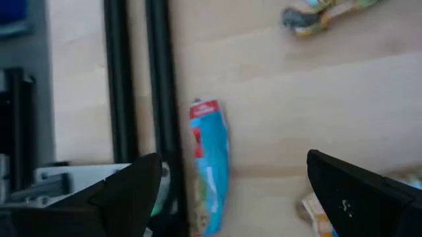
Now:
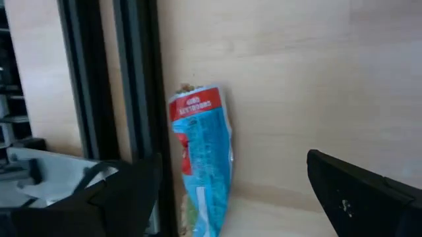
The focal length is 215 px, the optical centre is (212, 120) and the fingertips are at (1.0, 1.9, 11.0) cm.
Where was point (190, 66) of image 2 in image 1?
[197, 89]
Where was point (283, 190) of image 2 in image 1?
[269, 165]
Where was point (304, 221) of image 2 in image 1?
[287, 186]
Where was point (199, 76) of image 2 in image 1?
[203, 95]
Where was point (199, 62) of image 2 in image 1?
[203, 87]
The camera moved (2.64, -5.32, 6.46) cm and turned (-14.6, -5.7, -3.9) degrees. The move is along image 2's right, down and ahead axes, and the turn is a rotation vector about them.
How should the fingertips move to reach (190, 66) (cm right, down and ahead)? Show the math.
Same point in image 1: (197, 89)
Lens distortion: small
Without the rotation = (197, 89) rotated by (14.6, 5.7, 3.9) degrees = (222, 29)
Disparity in y = 29 - 66 = -37 px
Pixels from centre = 29 - 120 = -91 px
Depth = (focal length × move down - pixels from centre × move ahead) / disparity = (215 × (-5.32) - (-91) × 6.46) / (-37) = (-1143.8 - (-587.86)) / (-37) = -555.94 / (-37) = 15.0 cm
Right of the camera = (x - centre x) × depth / focal length = (190 - 212) × 15.0 / 215 = -1.5 cm
Down from the camera = (y - centre y) × depth / focal length = (66 - 120) × 15.0 / 215 = -3.8 cm
Offset = (right, down, depth) - fingertips = (-1.5, -3.8, 15.0) - (1.0, 1.9, 11.0) = (-2.5, -5.7, 4.0) cm
If I closed now, would that point be between the fingertips? no
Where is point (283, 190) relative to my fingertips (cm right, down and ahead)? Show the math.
Same point in image 1: (269, 165)
Lens distortion: small
Without the rotation = (269, 165) rotated by (14.6, 5.7, 3.9) degrees = (290, 115)
Disparity in y = 115 - 190 = -75 px
Pixels from centre = 115 - 120 = -5 px
Depth = (focal length × move down - pixels from centre × move ahead) / disparity = (215 × (-5.32) - (-5) × 6.46) / (-75) = (-1143.8 - (-32.3)) / (-75) = -1111.5 / (-75) = 14.8 cm
Right of the camera = (x - centre x) × depth / focal length = (283 - 212) × 14.8 / 215 = 4.9 cm
Down from the camera = (y - centre y) × depth / focal length = (190 - 120) × 14.8 / 215 = 4.8 cm
Offset = (right, down, depth) - fingertips = (4.9, 4.8, 14.8) - (1.0, 1.9, 11.0) = (3.9, 2.9, 3.8) cm
If I closed now, would that point be between the fingertips? no
